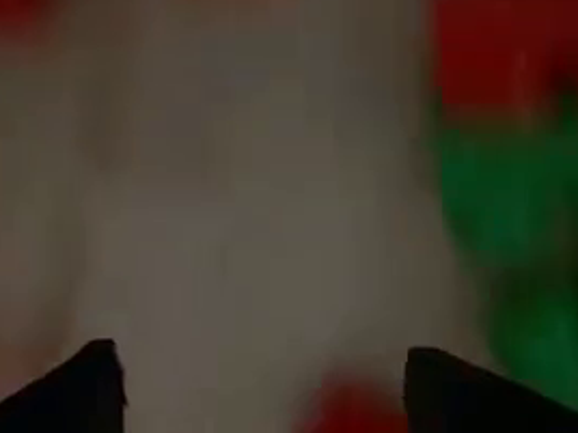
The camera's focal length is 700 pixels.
**Which of these is closer to the viewer: the point at 538,192 or the point at 208,175?**
the point at 538,192

**Which of these is closer to the viewer: the point at 307,270 or the point at 572,311?**
the point at 572,311

**Report the depth value at the point at 259,216. In cm, please.**
approx. 21.6 cm

